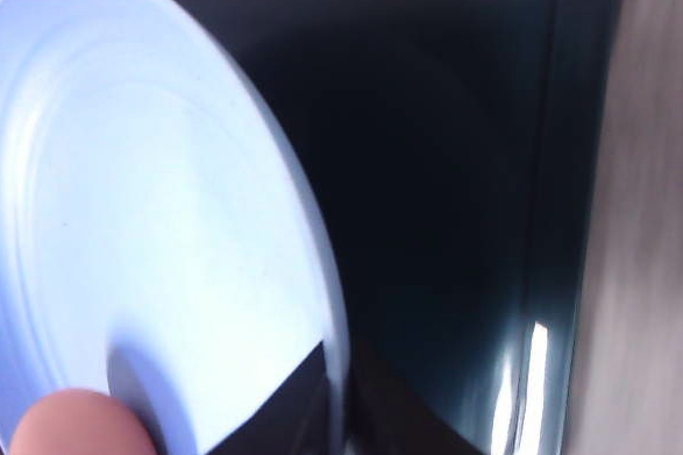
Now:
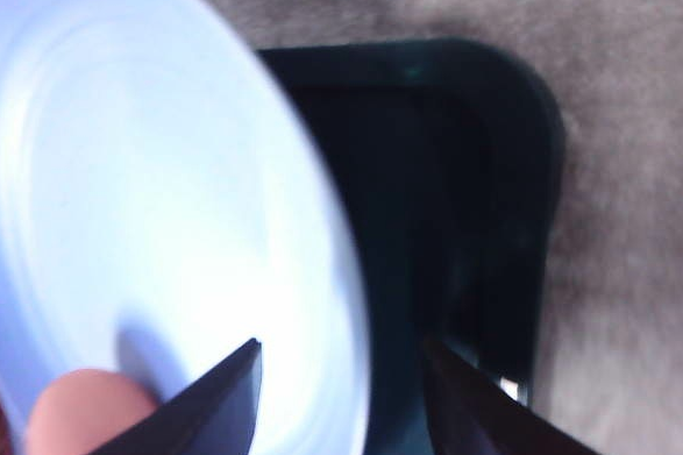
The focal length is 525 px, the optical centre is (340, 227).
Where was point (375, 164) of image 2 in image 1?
[450, 11]
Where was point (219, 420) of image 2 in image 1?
on the gripper
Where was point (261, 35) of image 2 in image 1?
out of view
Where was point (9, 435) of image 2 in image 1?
hidden
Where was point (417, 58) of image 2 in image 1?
out of view
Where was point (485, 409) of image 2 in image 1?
on the gripper
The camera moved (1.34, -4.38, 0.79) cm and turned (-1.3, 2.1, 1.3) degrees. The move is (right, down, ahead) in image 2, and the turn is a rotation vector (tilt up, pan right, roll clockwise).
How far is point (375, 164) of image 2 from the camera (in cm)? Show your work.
Match in image 1: (450, 11)
Lens distortion: small
Corrected for the turn = (450, 11) rotated by (1.3, -2.1, -1.3) degrees = (426, -4)
Disparity in y = -4 − 164 = -168 px
Pixels from centre = -4 − 227 = -231 px
Depth = (focal length × move down − pixels from centre × move ahead) ÷ disparity = (525 × (-4.38) − (-231) × 0.79) ÷ (-168) = (-2299.5 − (-182.49)) ÷ (-168) = -2117.01 ÷ (-168) = 12.6 cm
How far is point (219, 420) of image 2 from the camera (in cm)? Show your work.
Match in image 1: it moves with the camera, so can't triangulate
Estimated depth ≈ 8.9 cm
